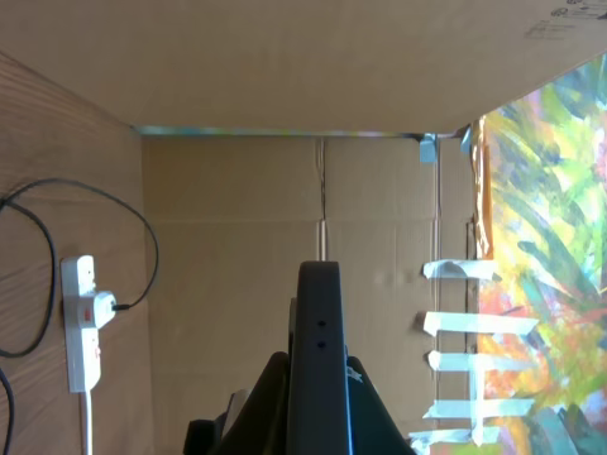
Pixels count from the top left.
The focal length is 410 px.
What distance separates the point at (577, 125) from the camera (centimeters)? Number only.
106.9

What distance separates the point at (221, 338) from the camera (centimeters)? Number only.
104.0

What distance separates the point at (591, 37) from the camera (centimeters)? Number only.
44.1

